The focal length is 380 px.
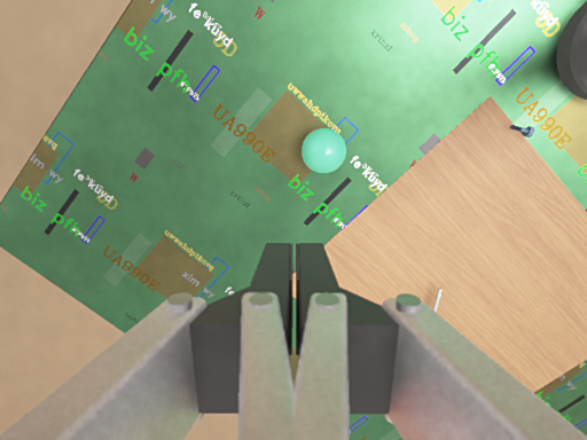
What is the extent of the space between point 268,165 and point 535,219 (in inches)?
10.61

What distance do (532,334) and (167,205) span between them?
419 mm

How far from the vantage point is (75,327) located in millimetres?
1173

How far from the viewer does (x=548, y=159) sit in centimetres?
35.5

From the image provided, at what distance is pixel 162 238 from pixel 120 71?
0.541 ft

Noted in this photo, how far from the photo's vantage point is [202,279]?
1.348ft

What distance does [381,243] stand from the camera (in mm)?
389

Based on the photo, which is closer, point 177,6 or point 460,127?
point 177,6

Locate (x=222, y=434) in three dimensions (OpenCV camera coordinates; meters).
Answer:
(-0.243, 0.742, 1.302)

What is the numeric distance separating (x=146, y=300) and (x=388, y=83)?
33.9 cm

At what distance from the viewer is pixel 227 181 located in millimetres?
373

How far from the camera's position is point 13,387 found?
1.26 metres

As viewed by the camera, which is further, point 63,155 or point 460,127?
point 63,155

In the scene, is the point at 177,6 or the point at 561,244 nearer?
the point at 177,6

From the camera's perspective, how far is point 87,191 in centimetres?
38.2

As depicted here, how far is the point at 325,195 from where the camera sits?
0.37 metres

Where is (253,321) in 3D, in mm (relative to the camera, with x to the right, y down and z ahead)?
(-7, 17, 64)
